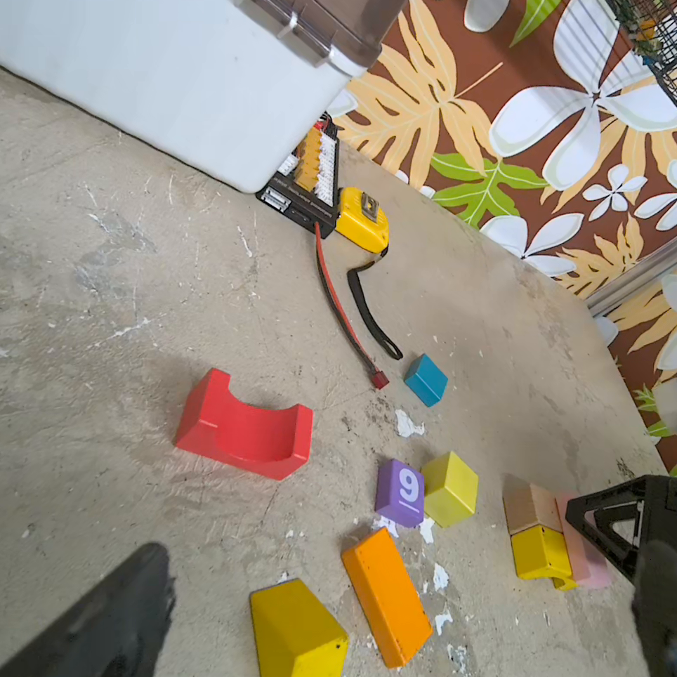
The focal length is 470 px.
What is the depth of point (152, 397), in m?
0.239
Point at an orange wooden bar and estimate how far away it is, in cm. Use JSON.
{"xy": [385, 597], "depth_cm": 25.4}
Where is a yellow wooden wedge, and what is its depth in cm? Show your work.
Pixel: (298, 648)
Edges: (258, 663), (348, 649)
Apparent size = sqrt((348 - 258)**2 + (663 - 649)**2) = 91 px
True size ~ 3.9 cm
Depth = focal length * true size / apparent size = 470 * 3.9 / 91 = 20.1 cm
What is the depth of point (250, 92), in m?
0.298
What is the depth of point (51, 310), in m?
0.227
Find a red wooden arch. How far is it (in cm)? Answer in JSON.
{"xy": [243, 432], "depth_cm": 24.7}
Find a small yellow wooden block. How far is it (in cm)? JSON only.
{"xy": [538, 553], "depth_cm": 35.0}
